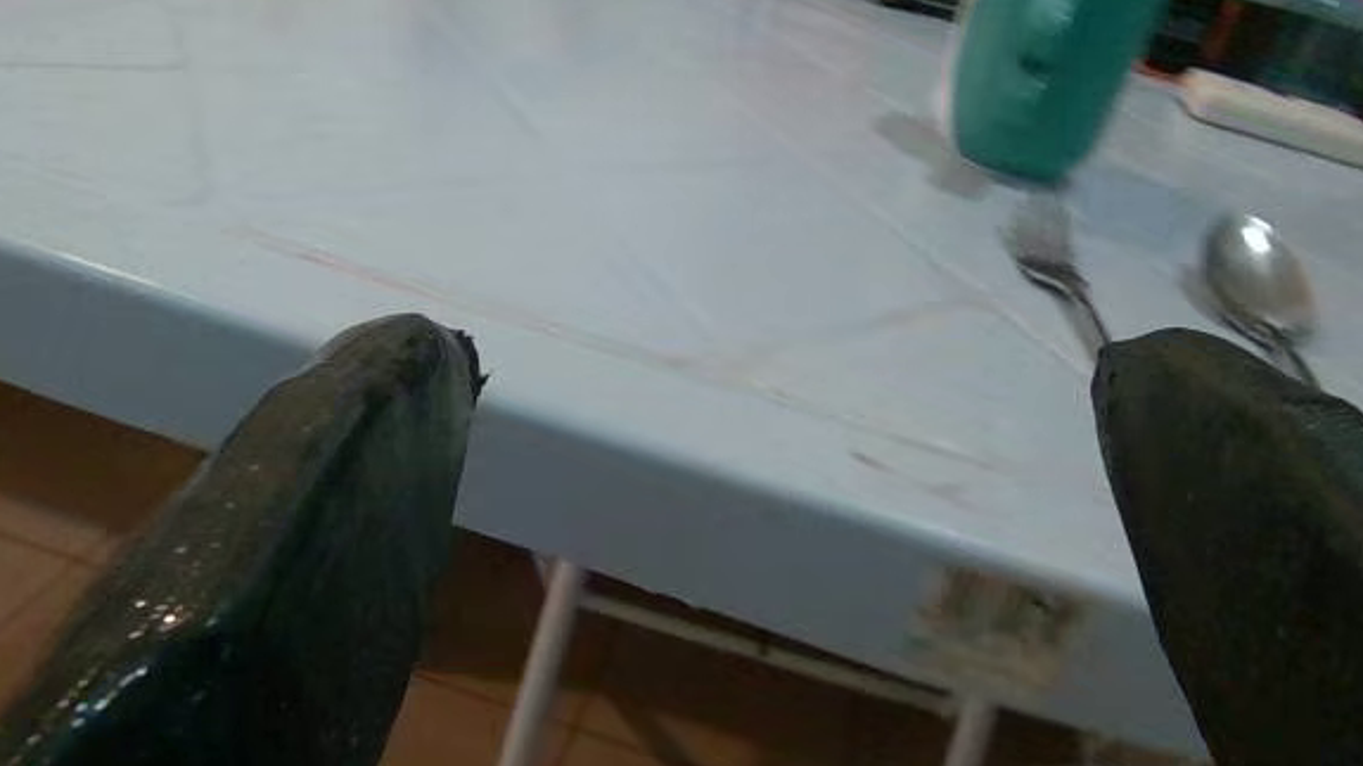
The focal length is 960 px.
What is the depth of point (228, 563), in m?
0.06
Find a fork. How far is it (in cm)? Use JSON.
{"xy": [1037, 238], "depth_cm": 36.0}
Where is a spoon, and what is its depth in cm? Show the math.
Pixel: (1252, 273)
Edges: (1228, 322), (1307, 283)
Size in pixels = √((1307 - 1228)² + (322 - 283)²) = 88 px
Real size ≈ 3.0 cm
Distance = focal length · real size / size in pixels = 960 · 3.0 / 88 = 32.7 cm
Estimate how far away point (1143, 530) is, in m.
0.09
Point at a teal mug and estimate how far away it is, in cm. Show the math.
Pixel: (1063, 17)
Edges: (964, 19), (1116, 91)
Size in pixels = √((1116 - 964)² + (91 - 19)²) = 168 px
Real size ≈ 6.9 cm
Distance = focal length · real size / size in pixels = 960 · 6.9 / 168 = 39.4 cm
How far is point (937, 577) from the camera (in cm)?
20.2
